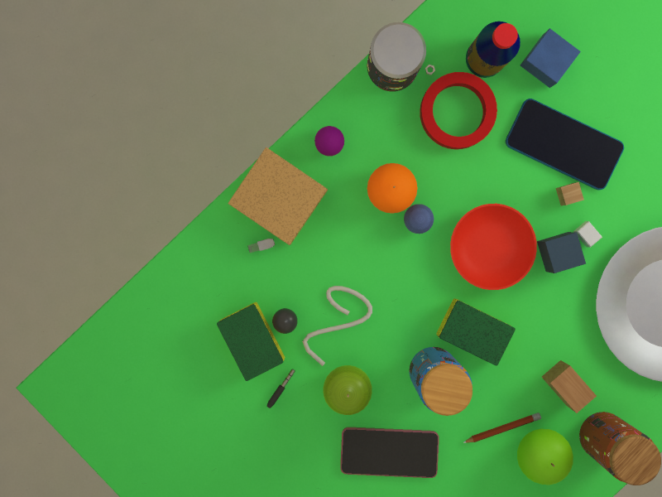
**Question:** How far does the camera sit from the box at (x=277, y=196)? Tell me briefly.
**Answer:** That's 113.4 cm.

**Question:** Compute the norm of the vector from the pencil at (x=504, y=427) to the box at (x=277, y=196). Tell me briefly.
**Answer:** Roughly 46.9 cm in a straight line.

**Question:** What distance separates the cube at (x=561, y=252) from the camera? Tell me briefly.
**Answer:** Close to 113.0 cm.

